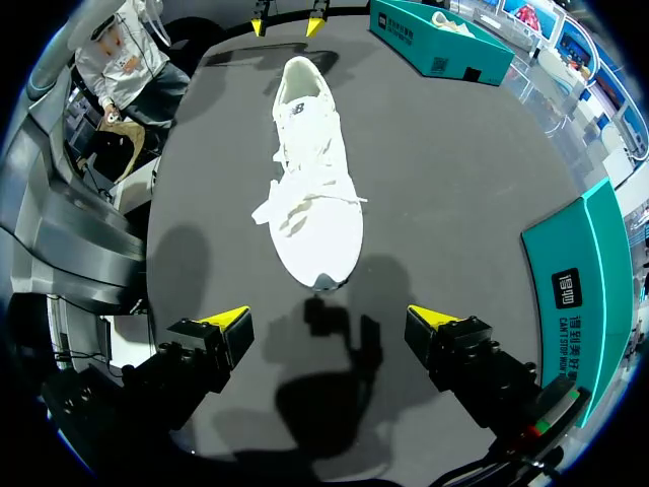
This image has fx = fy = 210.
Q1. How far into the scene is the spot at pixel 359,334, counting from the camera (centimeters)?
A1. 22.6 centimeters, roughly.

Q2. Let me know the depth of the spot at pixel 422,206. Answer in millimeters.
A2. 269 millimeters.

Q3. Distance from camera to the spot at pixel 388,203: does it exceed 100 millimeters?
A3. yes

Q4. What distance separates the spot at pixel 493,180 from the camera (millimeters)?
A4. I'd say 276 millimeters.

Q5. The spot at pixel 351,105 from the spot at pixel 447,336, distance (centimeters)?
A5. Somewhere around 38.3 centimeters.

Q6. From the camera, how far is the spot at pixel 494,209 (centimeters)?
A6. Roughly 26.0 centimeters from the viewpoint.

